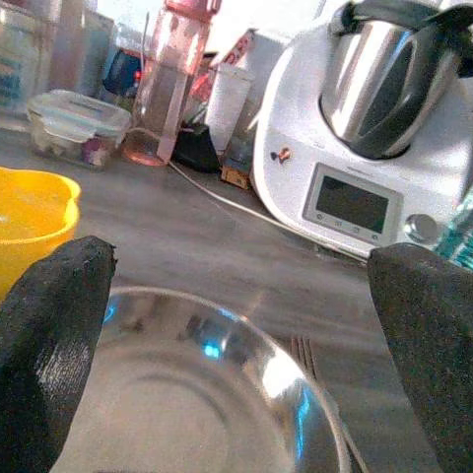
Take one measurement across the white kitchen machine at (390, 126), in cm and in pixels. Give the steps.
Physical span ≈ 31.7 cm
Edge pixels: (263, 101), (470, 142)
Span in pixels = sqrt((470 - 263)^2 + (142 - 101)^2) = 211 px
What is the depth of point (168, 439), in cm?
18.2
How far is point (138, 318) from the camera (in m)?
0.228
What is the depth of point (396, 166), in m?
0.557
